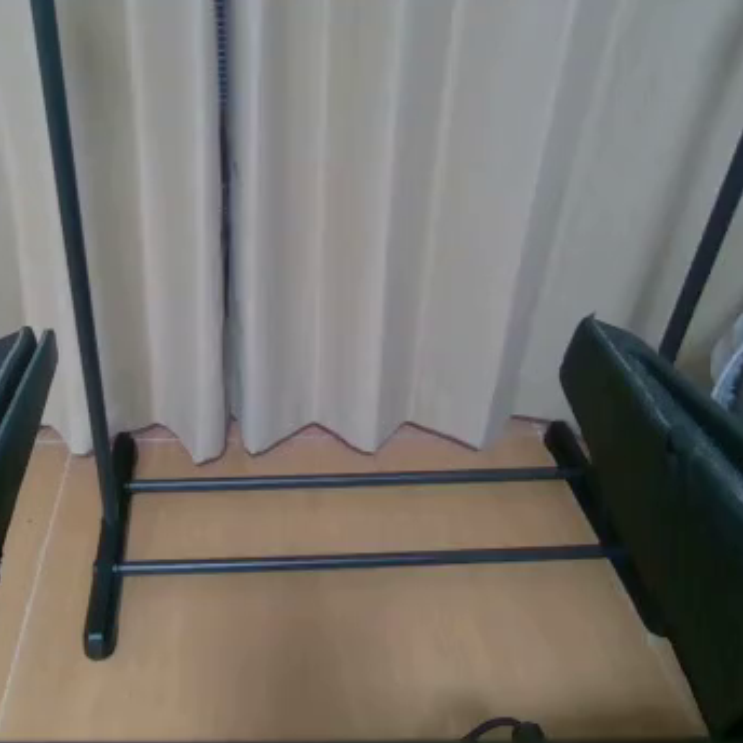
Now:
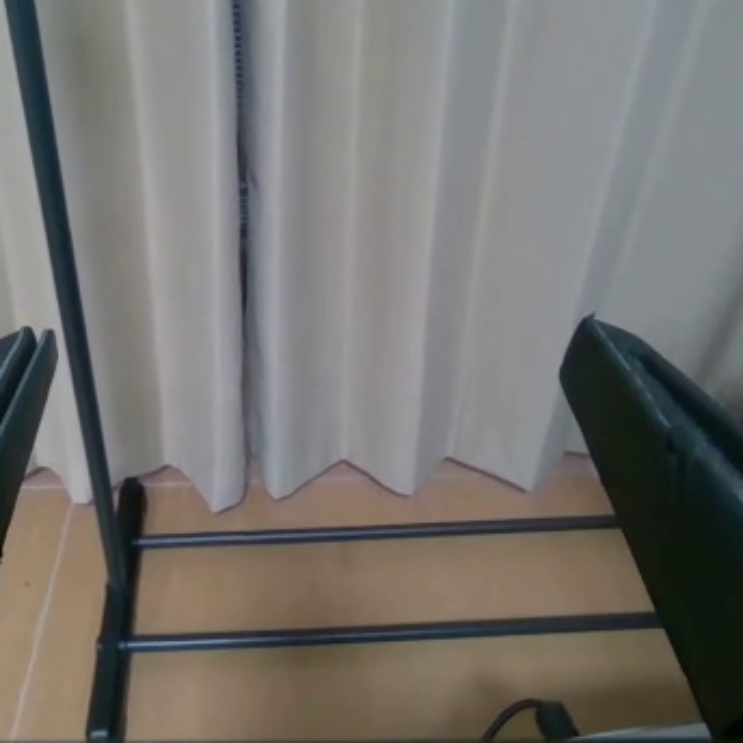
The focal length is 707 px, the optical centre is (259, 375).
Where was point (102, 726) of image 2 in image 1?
[97, 632]
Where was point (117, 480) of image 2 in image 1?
[113, 433]
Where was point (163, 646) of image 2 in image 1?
[151, 570]
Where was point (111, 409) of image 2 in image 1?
[108, 368]
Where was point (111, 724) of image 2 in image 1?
[105, 631]
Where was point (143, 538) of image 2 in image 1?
[134, 482]
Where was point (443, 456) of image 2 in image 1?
[403, 420]
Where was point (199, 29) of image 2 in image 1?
[190, 35]
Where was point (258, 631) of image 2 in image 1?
[234, 561]
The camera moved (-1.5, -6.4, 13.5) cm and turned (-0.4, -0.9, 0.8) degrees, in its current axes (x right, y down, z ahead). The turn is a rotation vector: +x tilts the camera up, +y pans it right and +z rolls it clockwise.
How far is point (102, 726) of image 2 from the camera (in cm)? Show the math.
Same point in image 1: (97, 632)
Lens distortion: small
Corrected for the turn = (97, 632) rotated by (0.4, 0.9, -0.8) degrees = (113, 628)
Disparity in y = 628 − 726 = -98 px
Pixels from centre = 628 − 375 = 253 px
Depth = (focal length × move down − pixels from centre × move ahead) / disparity = (707 × (-6.4) − 253 × 13.5) / (-98) = (-4524.8 − 3415.5) / (-98) = -7940.3 / (-98) = 81.0 cm
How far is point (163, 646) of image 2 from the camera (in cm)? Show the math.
Same point in image 1: (151, 570)
Lens distortion: small
Corrected for the turn = (151, 570) rotated by (0.4, 0.9, -0.8) degrees = (165, 566)
Disparity in y = 566 − 646 = -80 px
Pixels from centre = 566 − 375 = 191 px
Depth = (focal length × move down − pixels from centre × move ahead) / disparity = (707 × (-6.4) − 191 × 13.5) / (-80) = (-4524.8 − 2578.5) / (-80) = -7103.3 / (-80) = 88.8 cm
